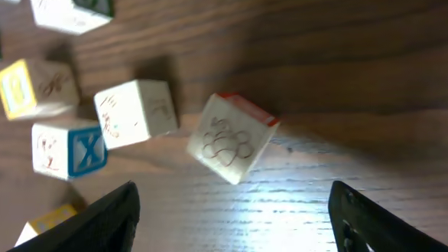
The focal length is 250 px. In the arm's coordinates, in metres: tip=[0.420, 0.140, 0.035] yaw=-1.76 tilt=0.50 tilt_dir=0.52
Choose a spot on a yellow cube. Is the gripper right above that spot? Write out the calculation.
Yellow cube: at (32, 89)
Going straight down, the gripper lands at: (257, 172)
Error right in the image ≈ -0.132 m
Error up in the image ≈ 0.045 m
Image right, in the arm's axes = (cos(yaw), sin(yaw)) = (cos(-1.76), sin(-1.76)) = (-0.188, -0.982)
Image up, in the arm's axes = (-sin(yaw), cos(yaw)) = (0.982, -0.188)
Move = error right · image right + error up · image up = -0.132 · (-0.188, -0.982) + 0.045 · (0.982, -0.188) = (0.069, 0.121) m
Goal = tip + move = (0.420, 0.140) + (0.069, 0.121) = (0.489, 0.261) m
Distance to move = √(0.069² + 0.121²) = 0.139 m
Lined up (within 0.02 m)? 0.139 ≥ 0.02, so no
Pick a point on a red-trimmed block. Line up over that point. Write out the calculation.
Red-trimmed block: at (232, 136)
Going straight down, the gripper lands at: (257, 172)
Error right in the image ≈ -0.005 m
Error up in the image ≈ 0.024 m
Image right, in the arm's axes = (cos(yaw), sin(yaw)) = (cos(-1.76), sin(-1.76)) = (-0.188, -0.982)
Image up, in the arm's axes = (-sin(yaw), cos(yaw)) = (0.982, -0.188)
Move = error right · image right + error up · image up = -0.005 · (-0.188, -0.982) + 0.024 · (0.982, -0.188) = (0.025, 0.000) m
Goal = tip + move = (0.420, 0.140) + (0.025, 0.000) = (0.445, 0.140) m
Distance to move = √(0.025² + 0.000²) = 0.025 m
Lined up before the move (within 0.02 m)? 0.025 ≥ 0.02, so no
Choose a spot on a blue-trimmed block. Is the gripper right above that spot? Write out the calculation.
Blue-trimmed block: at (68, 148)
Going straight down, the gripper lands at: (257, 172)
Error right in the image ≈ -0.105 m
Error up in the image ≈ 0.010 m
Image right, in the arm's axes = (cos(yaw), sin(yaw)) = (cos(-1.76), sin(-1.76)) = (-0.188, -0.982)
Image up, in the arm's axes = (-sin(yaw), cos(yaw)) = (0.982, -0.188)
Move = error right · image right + error up · image up = -0.105 · (-0.188, -0.982) + 0.010 · (0.982, -0.188) = (0.030, 0.101) m
Goal = tip + move = (0.420, 0.140) + (0.030, 0.101) = (0.450, 0.241) m
Distance to move = √(0.030² + 0.101²) = 0.105 m
Lined up (within 0.02 m)? 0.105 ≥ 0.02, so no
